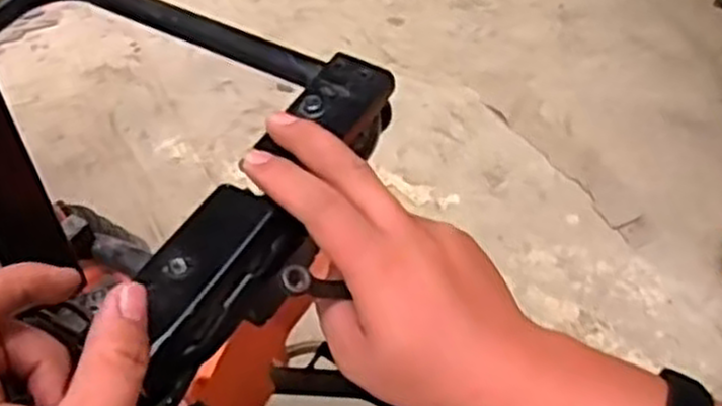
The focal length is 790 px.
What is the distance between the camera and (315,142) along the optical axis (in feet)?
1.233

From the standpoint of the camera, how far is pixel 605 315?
42.37 inches

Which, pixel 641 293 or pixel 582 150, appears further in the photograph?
pixel 582 150

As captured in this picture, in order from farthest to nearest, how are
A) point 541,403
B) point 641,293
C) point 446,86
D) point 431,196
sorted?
1. point 446,86
2. point 431,196
3. point 641,293
4. point 541,403

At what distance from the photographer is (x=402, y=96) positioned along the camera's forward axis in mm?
1403

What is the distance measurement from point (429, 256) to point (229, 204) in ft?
0.317

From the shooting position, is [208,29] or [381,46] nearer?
[208,29]

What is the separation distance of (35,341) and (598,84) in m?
1.241

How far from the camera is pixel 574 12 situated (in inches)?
62.06

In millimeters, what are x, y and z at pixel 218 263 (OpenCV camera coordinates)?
(-63, 27, 352)

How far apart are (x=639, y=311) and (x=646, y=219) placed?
17.0 cm

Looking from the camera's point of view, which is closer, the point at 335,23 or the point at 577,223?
the point at 577,223

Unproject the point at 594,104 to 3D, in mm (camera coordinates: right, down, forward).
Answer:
(406, -170, 1361)

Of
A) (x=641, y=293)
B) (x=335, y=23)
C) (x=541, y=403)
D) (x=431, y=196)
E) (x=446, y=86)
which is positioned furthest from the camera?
(x=335, y=23)

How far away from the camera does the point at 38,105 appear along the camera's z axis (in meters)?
1.494

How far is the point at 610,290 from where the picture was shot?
3.619ft

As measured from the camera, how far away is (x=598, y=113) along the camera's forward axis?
1.349 meters

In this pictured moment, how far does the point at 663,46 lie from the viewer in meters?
1.466

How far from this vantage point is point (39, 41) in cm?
166.7

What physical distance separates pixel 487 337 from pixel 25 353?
191 mm

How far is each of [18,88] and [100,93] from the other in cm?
16.1

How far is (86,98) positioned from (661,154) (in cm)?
104.2

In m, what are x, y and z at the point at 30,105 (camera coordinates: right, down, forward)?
(-0.611, -0.180, 1.496)
